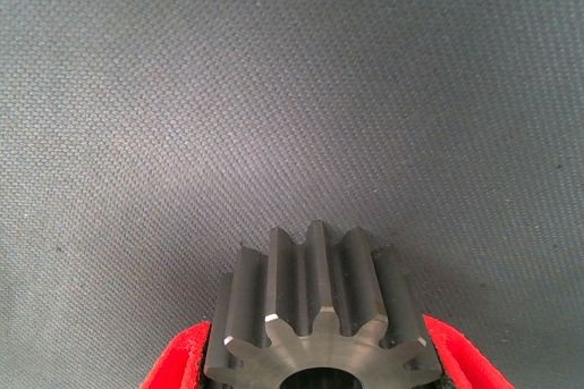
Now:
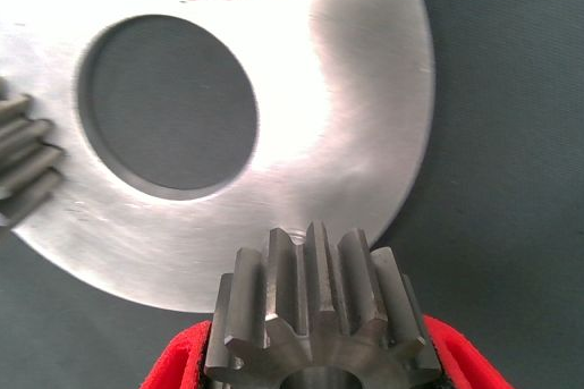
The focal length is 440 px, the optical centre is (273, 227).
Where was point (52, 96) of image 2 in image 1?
out of view
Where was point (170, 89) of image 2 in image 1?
out of view
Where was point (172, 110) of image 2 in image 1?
out of view
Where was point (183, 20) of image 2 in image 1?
out of view
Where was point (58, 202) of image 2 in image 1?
out of view
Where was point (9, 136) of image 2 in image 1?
out of view
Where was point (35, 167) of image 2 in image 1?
out of view
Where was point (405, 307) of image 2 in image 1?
on the gripper
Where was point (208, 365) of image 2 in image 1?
on the gripper
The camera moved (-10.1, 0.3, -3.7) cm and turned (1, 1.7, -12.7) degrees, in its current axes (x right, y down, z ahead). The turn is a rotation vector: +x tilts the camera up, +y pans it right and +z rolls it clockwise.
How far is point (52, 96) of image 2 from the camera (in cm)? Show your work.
Match in image 1: out of view, so can't triangulate
Depth ≈ 11.3 cm
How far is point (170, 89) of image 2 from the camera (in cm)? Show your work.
Match in image 1: out of view, so can't triangulate
Depth ≈ 11.6 cm
